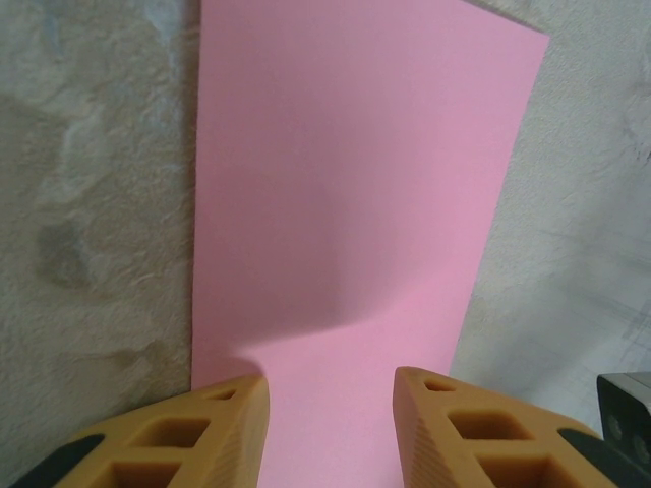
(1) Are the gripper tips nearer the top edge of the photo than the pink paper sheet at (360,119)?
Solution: no
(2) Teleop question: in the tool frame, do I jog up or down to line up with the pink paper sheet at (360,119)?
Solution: up
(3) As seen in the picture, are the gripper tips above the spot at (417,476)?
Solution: yes
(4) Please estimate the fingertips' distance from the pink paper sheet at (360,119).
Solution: 6.1 cm
